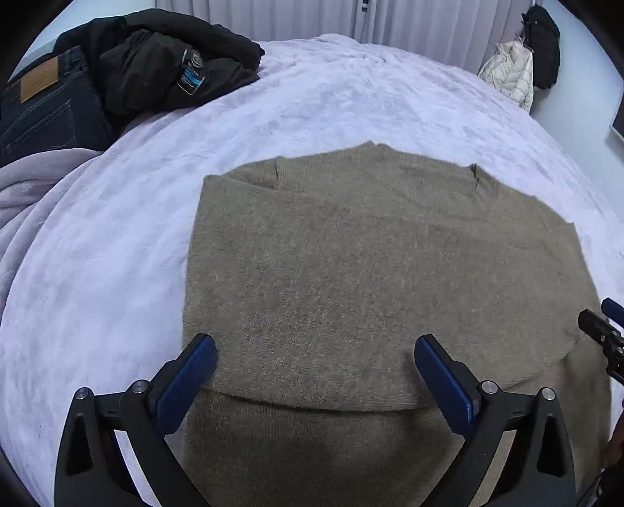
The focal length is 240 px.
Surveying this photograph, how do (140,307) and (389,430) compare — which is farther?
(140,307)

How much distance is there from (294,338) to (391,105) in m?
0.367

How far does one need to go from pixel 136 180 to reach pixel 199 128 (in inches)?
4.72

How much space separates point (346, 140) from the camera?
23.7 cm

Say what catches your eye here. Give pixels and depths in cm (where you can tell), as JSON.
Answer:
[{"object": "lilac blanket", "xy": [27, 195]}, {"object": "bed", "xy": [371, 101], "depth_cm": 29.9}, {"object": "brown-grey knit sweater", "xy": [371, 273], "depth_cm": 15.0}]

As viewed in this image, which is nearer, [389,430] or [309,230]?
[389,430]

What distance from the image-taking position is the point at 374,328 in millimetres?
132

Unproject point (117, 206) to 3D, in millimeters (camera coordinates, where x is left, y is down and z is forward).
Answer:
(207, -63, 186)

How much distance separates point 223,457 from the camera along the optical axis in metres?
0.089

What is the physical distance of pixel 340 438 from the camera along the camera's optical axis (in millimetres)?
100

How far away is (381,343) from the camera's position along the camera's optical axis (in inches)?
5.03

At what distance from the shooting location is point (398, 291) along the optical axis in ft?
0.477

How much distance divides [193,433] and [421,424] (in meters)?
0.125

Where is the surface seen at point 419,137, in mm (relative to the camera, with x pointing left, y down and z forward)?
(-135, -164, 255)

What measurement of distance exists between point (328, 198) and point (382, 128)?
0.158 meters

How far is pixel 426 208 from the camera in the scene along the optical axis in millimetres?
187

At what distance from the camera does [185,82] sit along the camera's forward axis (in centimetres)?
26.6
